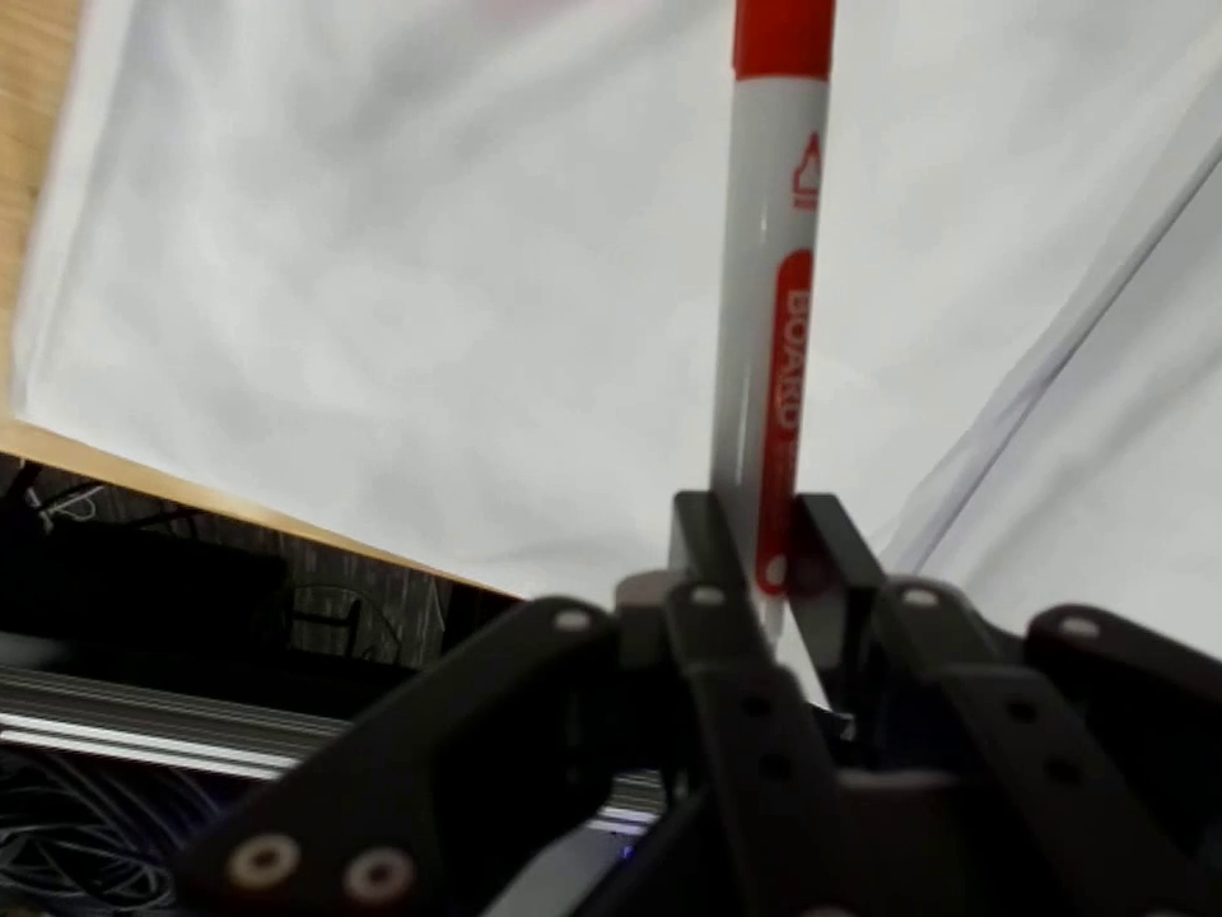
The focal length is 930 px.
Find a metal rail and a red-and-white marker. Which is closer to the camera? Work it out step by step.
Metal rail: at (149, 749), depth ≈ 45.5 cm
Red-and-white marker: at (768, 307), depth ≈ 15.0 cm
Comparison: 15.0 < 45.5
Answer: red-and-white marker
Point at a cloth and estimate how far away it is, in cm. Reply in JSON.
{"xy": [393, 317], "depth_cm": 29.0}
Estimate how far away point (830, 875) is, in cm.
7.2
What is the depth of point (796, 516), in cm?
16.0
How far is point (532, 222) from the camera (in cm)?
26.6
